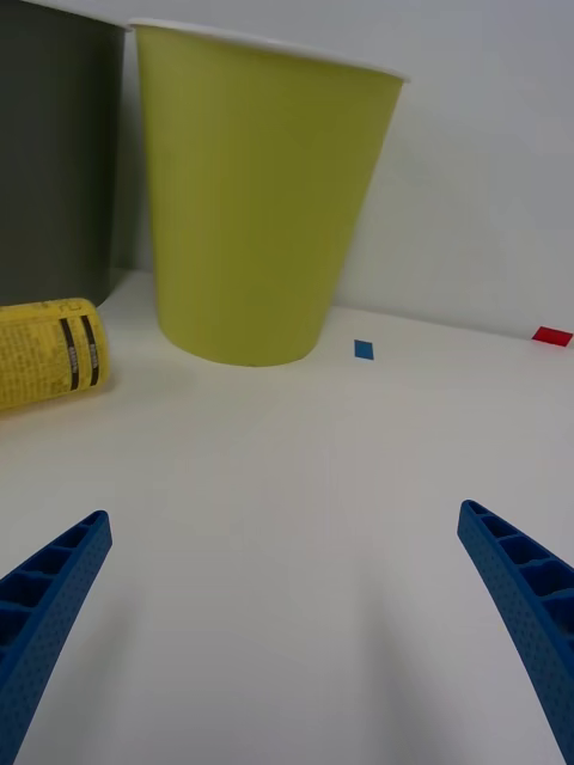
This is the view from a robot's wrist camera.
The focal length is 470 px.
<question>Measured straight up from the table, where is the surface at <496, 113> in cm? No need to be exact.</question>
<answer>22 cm</answer>
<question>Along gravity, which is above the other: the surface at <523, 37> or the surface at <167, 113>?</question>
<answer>the surface at <523, 37></answer>
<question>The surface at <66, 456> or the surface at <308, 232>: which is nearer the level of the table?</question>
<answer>the surface at <66, 456></answer>
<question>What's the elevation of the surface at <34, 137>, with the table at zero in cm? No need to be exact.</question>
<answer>15 cm</answer>
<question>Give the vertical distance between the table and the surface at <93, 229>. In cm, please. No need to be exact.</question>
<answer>8 cm</answer>
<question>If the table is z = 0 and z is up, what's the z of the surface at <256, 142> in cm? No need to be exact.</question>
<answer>18 cm</answer>
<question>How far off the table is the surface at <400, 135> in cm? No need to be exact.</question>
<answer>19 cm</answer>
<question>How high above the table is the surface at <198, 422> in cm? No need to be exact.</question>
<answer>0 cm</answer>
